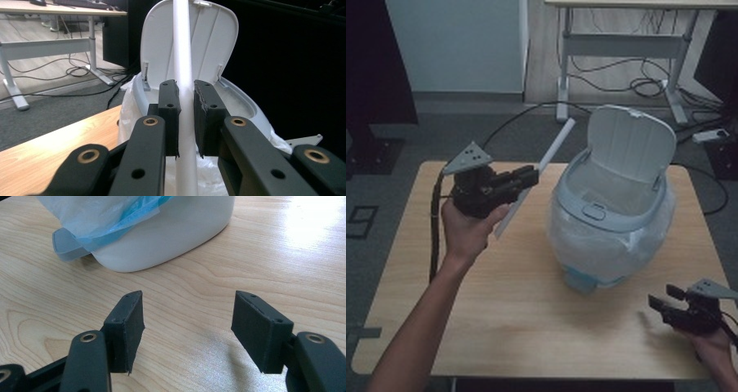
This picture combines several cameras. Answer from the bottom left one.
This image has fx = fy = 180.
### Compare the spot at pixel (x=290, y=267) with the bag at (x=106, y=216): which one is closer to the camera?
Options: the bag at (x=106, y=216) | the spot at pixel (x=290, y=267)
the bag at (x=106, y=216)

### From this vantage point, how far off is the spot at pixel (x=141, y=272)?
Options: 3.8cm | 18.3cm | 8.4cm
18.3cm

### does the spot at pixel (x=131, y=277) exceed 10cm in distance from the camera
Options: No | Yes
Yes

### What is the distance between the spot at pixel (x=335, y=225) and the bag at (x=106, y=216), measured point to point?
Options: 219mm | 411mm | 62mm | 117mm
219mm

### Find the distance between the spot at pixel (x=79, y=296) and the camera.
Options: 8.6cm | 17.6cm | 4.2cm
17.6cm

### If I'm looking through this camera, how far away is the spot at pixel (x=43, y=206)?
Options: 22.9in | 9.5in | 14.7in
14.7in

